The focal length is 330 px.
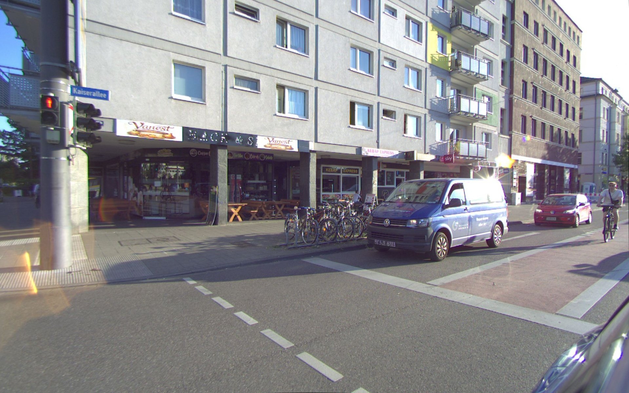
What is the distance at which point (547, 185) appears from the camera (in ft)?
111

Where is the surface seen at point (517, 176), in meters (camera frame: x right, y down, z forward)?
(18.39, -1.37, 28.88)

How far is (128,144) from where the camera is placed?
13.7 meters

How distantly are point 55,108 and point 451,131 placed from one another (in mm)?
21794

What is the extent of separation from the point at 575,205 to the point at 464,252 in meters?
9.99

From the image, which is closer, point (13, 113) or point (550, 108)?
point (13, 113)

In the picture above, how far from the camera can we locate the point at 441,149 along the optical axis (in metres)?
21.5

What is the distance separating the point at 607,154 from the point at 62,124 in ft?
220

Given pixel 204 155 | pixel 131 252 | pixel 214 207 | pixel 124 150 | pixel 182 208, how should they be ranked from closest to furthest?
pixel 131 252
pixel 214 207
pixel 204 155
pixel 124 150
pixel 182 208

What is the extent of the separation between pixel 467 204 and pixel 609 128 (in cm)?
6051

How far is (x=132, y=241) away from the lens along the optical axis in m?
8.88

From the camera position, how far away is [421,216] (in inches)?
287

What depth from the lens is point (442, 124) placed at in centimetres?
2135

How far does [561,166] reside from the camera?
3789 centimetres

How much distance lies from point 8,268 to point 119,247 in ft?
7.09

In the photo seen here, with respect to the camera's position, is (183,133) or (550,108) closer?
(183,133)

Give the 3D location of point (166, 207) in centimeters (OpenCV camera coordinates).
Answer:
(-740, 74, 1672)

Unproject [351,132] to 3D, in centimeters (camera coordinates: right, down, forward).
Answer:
(207, -294, 1648)

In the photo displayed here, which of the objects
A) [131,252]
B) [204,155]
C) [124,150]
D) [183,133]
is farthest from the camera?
[124,150]

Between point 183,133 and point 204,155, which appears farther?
point 204,155

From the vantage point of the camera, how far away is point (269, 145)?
1362cm

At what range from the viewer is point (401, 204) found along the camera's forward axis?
25.9ft

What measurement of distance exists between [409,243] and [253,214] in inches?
338
